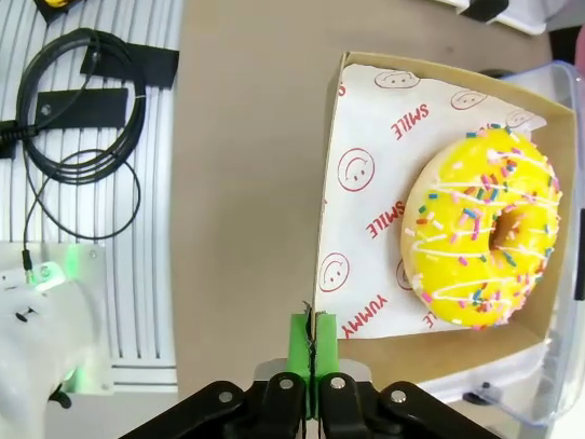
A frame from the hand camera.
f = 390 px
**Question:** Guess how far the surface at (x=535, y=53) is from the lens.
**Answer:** About 52.9 cm.

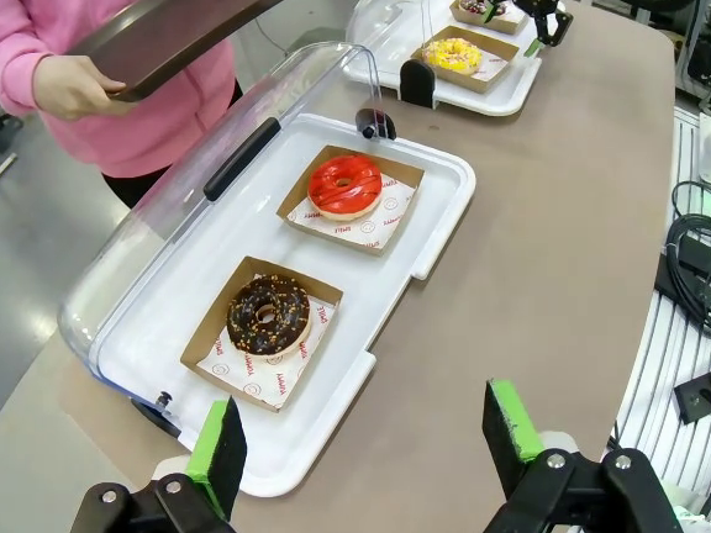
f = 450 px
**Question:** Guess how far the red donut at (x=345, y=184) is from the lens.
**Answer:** About 54.0 cm.

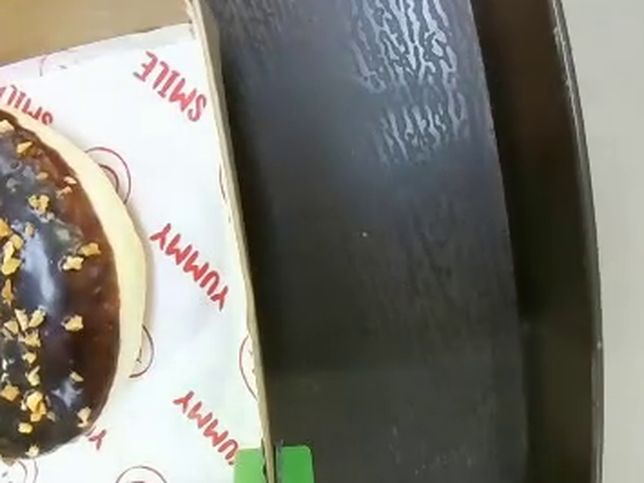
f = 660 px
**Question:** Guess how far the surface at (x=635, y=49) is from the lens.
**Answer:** About 35.5 cm.

